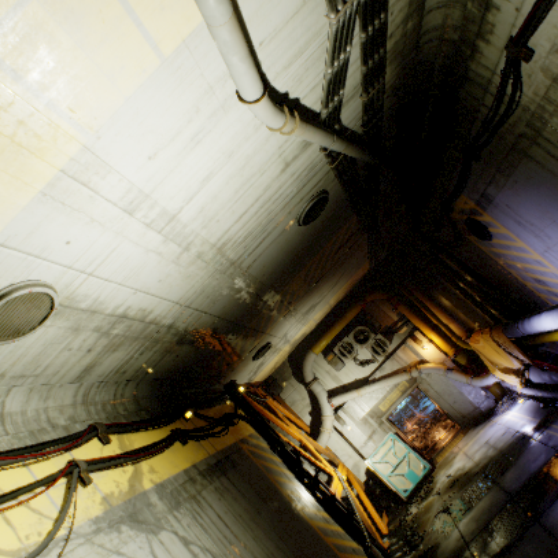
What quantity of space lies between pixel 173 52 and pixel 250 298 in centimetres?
629

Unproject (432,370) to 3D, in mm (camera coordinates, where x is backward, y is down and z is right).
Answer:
(-16783, 3623, 6047)

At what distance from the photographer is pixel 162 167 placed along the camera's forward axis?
4636mm

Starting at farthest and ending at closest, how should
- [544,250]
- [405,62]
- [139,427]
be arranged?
[544,250] → [139,427] → [405,62]

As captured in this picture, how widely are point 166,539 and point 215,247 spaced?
4122 millimetres

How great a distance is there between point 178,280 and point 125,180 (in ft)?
8.03

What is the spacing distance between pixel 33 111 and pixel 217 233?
338 cm

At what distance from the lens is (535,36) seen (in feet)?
18.7

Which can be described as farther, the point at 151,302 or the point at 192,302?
the point at 192,302

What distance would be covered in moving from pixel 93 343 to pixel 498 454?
38.1ft

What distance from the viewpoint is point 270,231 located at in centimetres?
784

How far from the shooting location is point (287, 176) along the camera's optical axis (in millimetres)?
6816

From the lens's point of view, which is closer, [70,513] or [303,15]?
[303,15]

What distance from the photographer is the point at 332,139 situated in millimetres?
6405

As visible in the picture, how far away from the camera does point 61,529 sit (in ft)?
15.5

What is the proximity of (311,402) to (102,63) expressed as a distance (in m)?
16.6

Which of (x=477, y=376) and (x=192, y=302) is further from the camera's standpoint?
(x=477, y=376)

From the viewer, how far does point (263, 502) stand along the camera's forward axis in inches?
352

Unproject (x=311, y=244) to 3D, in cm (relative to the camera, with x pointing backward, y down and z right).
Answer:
(-1015, -77, 78)

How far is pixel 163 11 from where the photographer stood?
344 cm

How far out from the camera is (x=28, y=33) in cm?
288

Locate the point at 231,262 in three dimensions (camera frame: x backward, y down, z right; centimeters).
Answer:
(-754, -26, -80)

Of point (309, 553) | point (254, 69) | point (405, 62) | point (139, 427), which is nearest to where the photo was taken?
point (254, 69)
